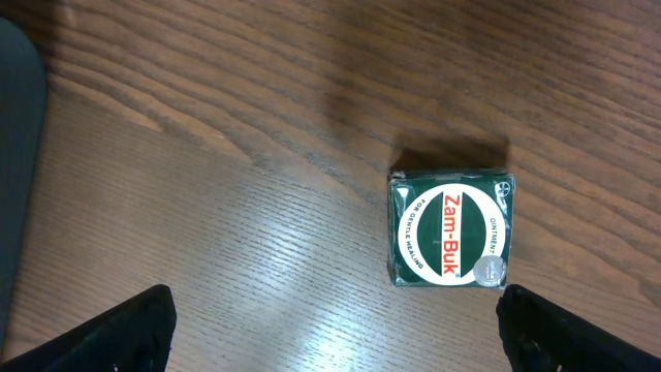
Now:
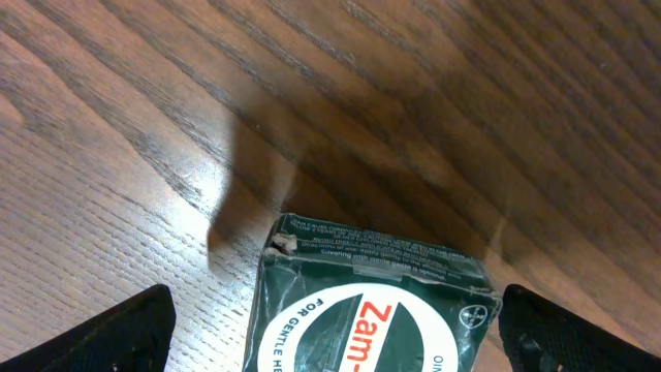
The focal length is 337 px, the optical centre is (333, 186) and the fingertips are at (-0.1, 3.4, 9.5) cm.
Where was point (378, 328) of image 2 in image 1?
[456, 209]
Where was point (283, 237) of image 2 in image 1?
[397, 173]
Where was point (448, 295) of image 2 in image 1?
[486, 180]
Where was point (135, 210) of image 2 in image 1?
[311, 193]
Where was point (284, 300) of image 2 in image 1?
[405, 203]
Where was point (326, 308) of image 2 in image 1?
[427, 204]
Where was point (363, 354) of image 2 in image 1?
[452, 227]
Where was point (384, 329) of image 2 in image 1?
[459, 209]
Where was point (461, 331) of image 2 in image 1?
[499, 199]
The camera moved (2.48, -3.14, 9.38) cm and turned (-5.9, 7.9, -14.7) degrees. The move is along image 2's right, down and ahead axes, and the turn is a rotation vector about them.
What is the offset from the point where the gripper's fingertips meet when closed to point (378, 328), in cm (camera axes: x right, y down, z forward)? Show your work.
Same point in image 1: (456, 209)
Lens distortion: small
Corrected for the turn = (456, 209) rotated by (5.9, -7.9, 14.7) degrees = (400, 198)
Disparity in y = 198 - 328 = -130 px
Pixels from centre = 198 - 186 = 12 px
Depth = (focal length × move down - pixels from centre × move ahead) / disparity = (337 × (-3.14) - 12 × 9.38) / (-130) = (-1058.18 - 112.56) / (-130) = -1170.74 / (-130) = 9.0 cm
Right of the camera = (x - centre x) × depth / focal length = (378 - 333) × 9.0 / 337 = 1.2 cm
Down from the camera = (y - centre y) × depth / focal length = (328 - 186) × 9.0 / 337 = 3.8 cm
Offset = (right, down, depth) - fingertips = (1.2, 3.8, 9.0) - (-0.1, 3.4, 9.5) = (1.3, 0.4, -0.5) cm
Between the fingers? yes
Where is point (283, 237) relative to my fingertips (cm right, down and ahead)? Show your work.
Same point in image 1: (397, 173)
Lens distortion: small
Corrected for the turn = (397, 173) rotated by (5.9, -7.9, 14.7) degrees = (356, 150)
Disparity in y = 150 - 237 = -87 px
Pixels from centre = 150 - 186 = -36 px
Depth = (focal length × move down - pixels from centre × move ahead) / disparity = (337 × (-3.14) - (-36) × 9.38) / (-87) = (-1058.18 - (-337.68)) / (-87) = -720.5 / (-87) = 8.3 cm
Right of the camera = (x - centre x) × depth / focal length = (283 - 333) × 8.3 / 337 = -1.2 cm
Down from the camera = (y - centre y) × depth / focal length = (237 - 186) × 8.3 / 337 = 1.3 cm
Offset = (right, down, depth) - fingertips = (-1.2, 1.3, 8.3) - (-0.1, 3.4, 9.5) = (-1.1, -2.1, -1.2) cm
Between the fingers? no
